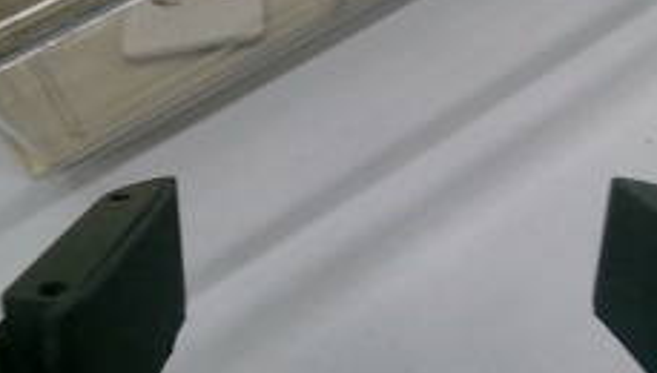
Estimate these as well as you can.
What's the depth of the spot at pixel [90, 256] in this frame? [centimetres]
7.9
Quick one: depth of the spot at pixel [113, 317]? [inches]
3.1
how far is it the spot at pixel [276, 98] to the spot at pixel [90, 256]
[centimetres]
16.3
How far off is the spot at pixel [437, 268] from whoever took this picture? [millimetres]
185
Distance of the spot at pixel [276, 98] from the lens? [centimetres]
23.6
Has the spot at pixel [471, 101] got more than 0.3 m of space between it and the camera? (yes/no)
No
